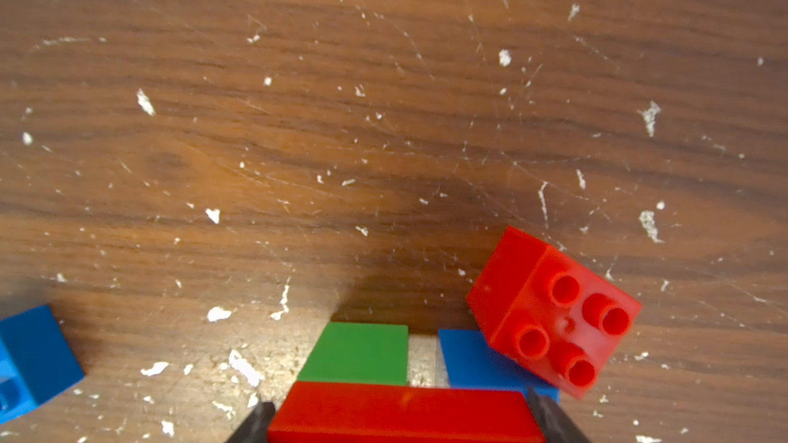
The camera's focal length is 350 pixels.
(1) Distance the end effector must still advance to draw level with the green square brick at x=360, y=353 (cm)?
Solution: Close to 2.1 cm.
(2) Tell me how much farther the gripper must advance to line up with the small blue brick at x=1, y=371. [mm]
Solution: Still 23 mm.
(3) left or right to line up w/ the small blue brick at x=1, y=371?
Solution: Left, I think.
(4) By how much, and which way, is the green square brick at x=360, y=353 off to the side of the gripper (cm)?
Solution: Should be 1.1 cm left.
